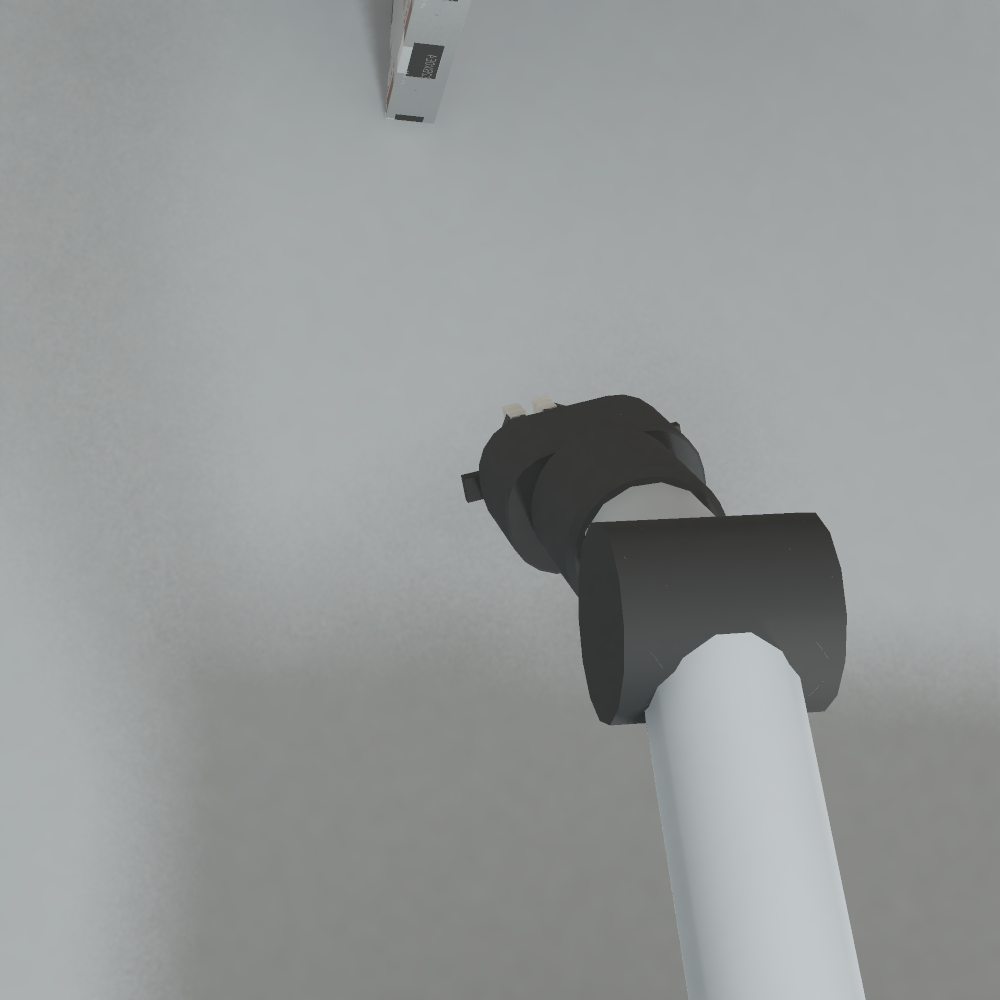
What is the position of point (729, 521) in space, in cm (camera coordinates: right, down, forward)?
(7.7, 0.7, 69.5)

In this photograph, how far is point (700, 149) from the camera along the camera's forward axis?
2253mm

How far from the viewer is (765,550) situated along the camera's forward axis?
68.2 cm

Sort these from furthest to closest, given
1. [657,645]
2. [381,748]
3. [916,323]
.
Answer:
[916,323]
[381,748]
[657,645]

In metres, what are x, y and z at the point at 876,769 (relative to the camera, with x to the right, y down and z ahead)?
(0.386, 0.276, 2.114)

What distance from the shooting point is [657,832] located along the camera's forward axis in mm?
2062

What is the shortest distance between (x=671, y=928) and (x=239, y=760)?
1.502ft

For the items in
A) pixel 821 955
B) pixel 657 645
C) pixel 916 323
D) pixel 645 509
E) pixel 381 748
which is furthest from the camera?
pixel 916 323

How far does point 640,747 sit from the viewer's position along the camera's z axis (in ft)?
6.827

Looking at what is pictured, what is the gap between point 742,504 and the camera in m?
2.161

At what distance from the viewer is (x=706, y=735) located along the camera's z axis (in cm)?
65.3

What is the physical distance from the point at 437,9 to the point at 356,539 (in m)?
0.529

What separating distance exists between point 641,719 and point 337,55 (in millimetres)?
1635

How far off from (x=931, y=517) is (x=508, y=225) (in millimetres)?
547

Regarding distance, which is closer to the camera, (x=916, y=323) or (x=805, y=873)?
(x=805, y=873)

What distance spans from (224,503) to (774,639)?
1448 millimetres

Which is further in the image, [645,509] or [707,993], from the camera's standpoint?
[645,509]

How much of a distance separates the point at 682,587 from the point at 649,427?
163mm

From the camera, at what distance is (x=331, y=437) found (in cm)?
210.8

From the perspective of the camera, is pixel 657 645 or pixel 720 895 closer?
pixel 720 895

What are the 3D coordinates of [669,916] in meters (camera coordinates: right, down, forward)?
(0.168, 0.413, 2.044)

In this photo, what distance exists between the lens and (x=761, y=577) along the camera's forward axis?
0.676 m

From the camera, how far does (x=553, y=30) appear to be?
7.415 ft
